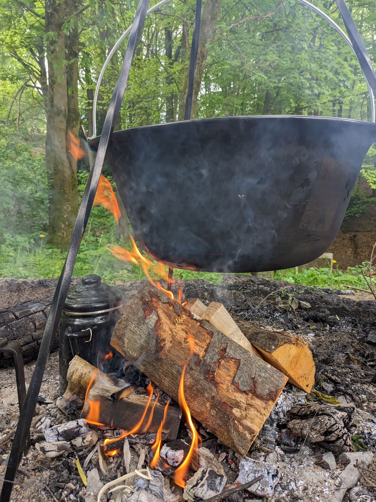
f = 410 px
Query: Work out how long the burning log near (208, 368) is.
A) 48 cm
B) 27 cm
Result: B
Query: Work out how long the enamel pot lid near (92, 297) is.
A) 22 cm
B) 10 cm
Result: B
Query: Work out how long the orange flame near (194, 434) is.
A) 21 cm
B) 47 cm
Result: A
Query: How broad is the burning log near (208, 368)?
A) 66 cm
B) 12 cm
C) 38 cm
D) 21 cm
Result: B
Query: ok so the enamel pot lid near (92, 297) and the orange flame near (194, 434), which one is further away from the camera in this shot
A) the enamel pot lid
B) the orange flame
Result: A
